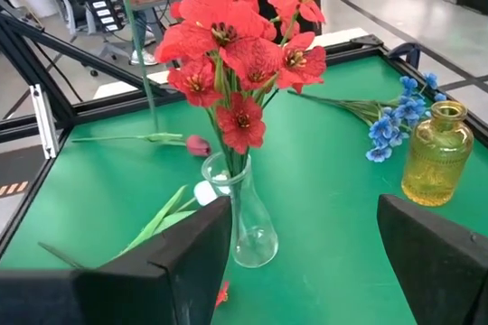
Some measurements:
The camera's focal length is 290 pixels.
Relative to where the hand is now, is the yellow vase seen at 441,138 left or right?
Right

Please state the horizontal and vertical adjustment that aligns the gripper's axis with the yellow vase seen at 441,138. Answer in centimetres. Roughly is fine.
18 centimetres to the right / 3 centimetres down

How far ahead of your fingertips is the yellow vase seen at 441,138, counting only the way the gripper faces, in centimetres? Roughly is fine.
21 centimetres

